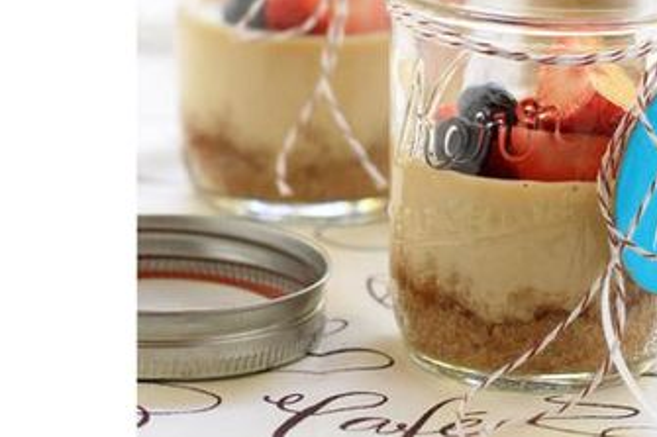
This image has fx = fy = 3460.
Question: Determine the distance from the glass mason jar at (524, 104) to the strawberry slice at (546, 155). Answer in a sentence.
Answer: Taking depth into account, the glass mason jar at (524, 104) and the strawberry slice at (546, 155) are 0.012 m apart.

Question: what depth is the glass mason jar at (524, 104) at
Answer in a sentence.
Answer: The distance from the camera to the glass mason jar at (524, 104) is 0.748 m.

Question: distance from camera to the strawberry slice at (546, 155)? Answer in a sentence.
Answer: In camera coordinates, the strawberry slice at (546, 155) has a depth of 0.749 m.

